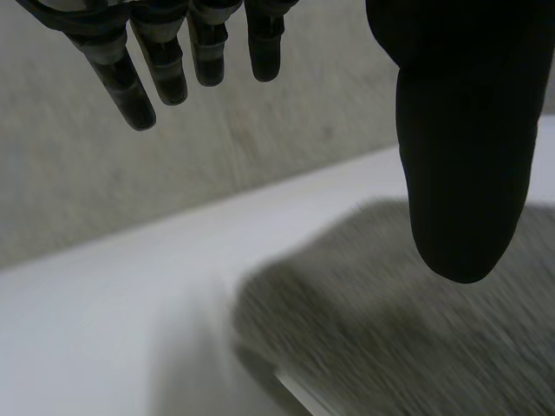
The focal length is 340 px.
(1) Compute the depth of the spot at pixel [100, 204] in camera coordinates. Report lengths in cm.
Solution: Relative to the camera, the spot at pixel [100, 204] sits at a depth of 59.8 centimetres.
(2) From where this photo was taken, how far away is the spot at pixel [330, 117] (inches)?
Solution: Seen from the camera, the spot at pixel [330, 117] lies at a depth of 28.0 inches.
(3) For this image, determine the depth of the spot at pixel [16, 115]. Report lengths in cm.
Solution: In camera coordinates, the spot at pixel [16, 115] has a depth of 52.8 centimetres.
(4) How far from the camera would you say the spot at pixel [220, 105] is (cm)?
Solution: Along the camera's viewing axis, the spot at pixel [220, 105] is 63.0 centimetres out.
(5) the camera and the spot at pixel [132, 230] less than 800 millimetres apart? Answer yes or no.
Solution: Yes.
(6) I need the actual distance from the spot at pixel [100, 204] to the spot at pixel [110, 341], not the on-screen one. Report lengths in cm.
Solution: The distance from the spot at pixel [100, 204] to the spot at pixel [110, 341] is 32.7 centimetres.
